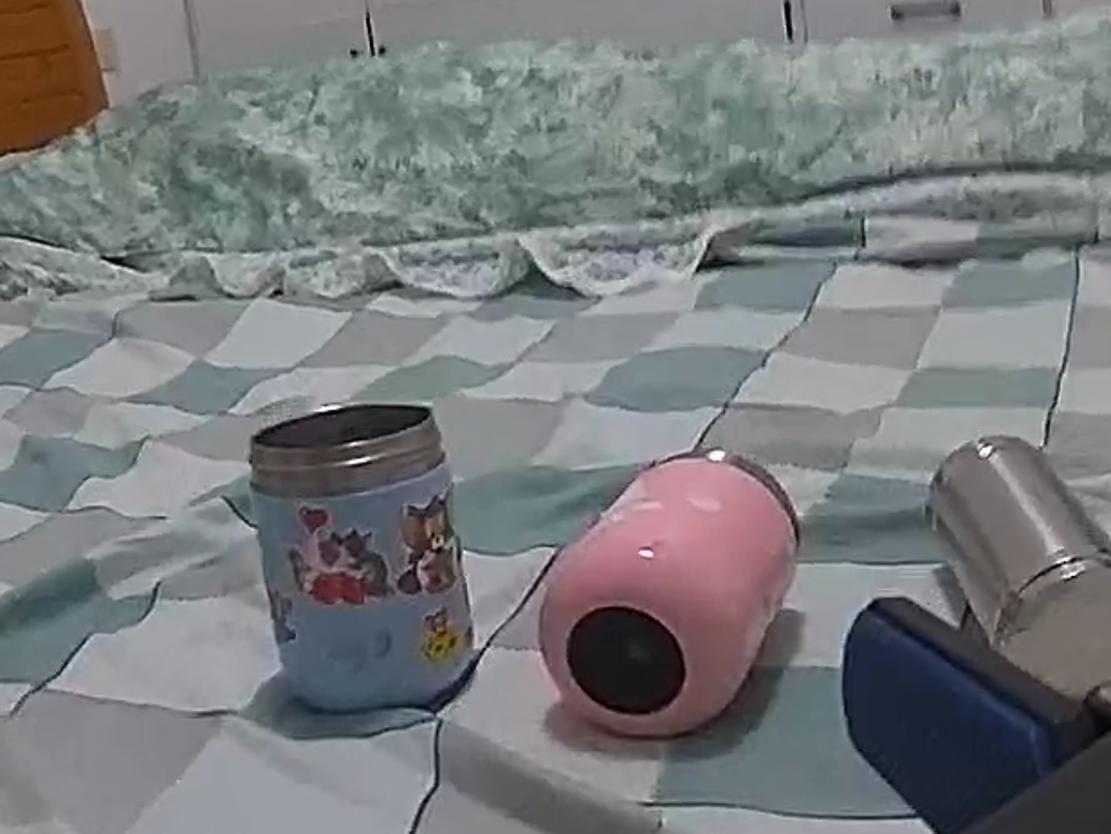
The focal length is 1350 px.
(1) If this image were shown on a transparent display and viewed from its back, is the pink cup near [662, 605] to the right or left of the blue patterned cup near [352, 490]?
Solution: Left.
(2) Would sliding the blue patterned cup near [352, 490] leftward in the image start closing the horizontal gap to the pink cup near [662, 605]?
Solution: No.
